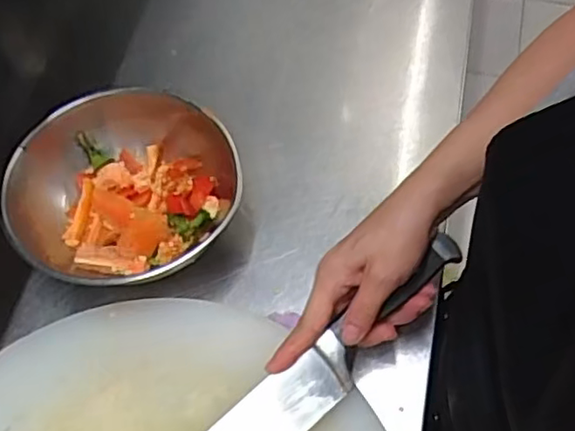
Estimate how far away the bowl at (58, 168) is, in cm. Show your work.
Edges: (1, 186), (243, 186)
Real span ≈ 19.0 cm
Span in pixels = 243 − 1 = 242 px
Focal length ≈ 630 px
Depth = focal length × real span / span in pixels = 630 × 19.0 / 242 = 49.5 cm
